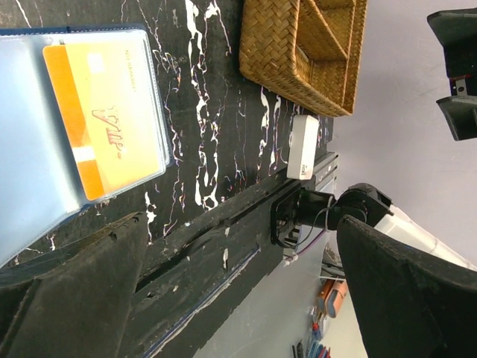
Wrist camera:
Query: Tell me the along-axis distance from the gripper's tips to the card holder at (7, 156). (in cm)
Result: 1.7 cm
Query: Is the card holder right of the gripper or left of it?
Result: left
